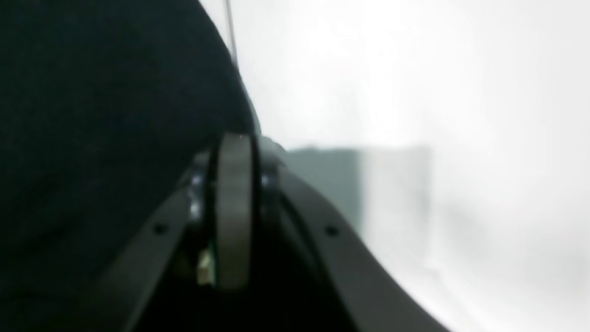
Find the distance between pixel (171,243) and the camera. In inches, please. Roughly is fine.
3
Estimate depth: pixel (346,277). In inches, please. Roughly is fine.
3
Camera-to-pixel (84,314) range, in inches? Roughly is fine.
2
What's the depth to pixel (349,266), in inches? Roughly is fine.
3
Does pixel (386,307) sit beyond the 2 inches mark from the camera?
Yes
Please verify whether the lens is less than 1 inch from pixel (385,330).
No
